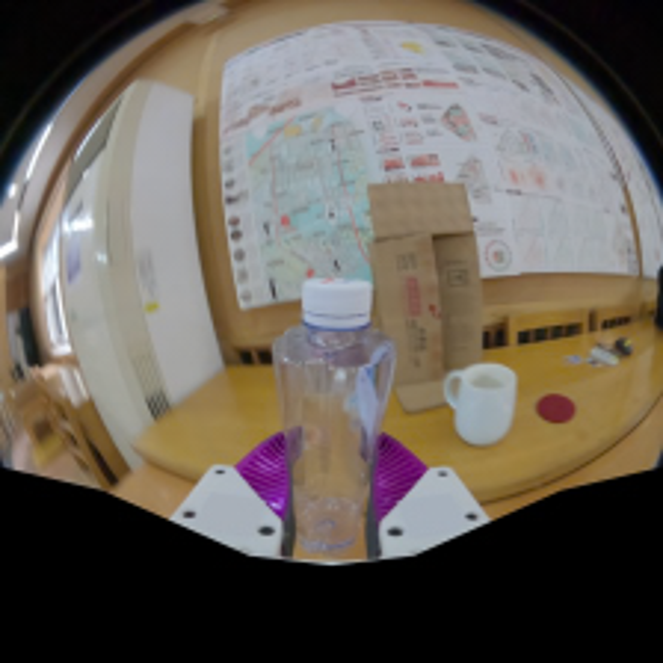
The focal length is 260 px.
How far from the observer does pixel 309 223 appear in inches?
26.80

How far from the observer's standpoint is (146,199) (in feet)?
1.62

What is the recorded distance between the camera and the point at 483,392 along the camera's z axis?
0.28m

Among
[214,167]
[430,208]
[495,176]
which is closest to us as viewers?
[430,208]

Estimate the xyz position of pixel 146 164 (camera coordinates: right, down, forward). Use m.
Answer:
(-0.531, -0.476, 0.462)

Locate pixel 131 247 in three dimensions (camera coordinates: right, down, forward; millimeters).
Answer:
(-494, -206, 466)

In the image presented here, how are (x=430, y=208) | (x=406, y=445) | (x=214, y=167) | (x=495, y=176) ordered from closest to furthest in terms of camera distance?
(x=406, y=445) → (x=430, y=208) → (x=495, y=176) → (x=214, y=167)

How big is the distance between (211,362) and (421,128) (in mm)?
953

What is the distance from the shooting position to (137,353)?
1.607 ft

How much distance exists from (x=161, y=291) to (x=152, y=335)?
122 millimetres

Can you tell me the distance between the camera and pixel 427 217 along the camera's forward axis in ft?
1.43

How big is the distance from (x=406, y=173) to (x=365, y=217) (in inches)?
6.89

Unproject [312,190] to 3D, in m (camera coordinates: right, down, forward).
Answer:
(-0.055, -0.392, 0.652)

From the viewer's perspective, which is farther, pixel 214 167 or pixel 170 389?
pixel 214 167

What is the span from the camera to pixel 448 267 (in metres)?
0.48

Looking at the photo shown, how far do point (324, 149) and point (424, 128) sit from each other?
0.987 ft

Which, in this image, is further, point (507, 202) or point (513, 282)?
point (513, 282)

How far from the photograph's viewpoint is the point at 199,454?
381 mm

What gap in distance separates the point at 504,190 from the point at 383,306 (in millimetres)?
515

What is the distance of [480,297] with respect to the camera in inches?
18.83

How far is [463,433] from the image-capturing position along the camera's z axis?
314 mm

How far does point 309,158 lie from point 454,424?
0.75m

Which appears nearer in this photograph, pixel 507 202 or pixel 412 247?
pixel 412 247
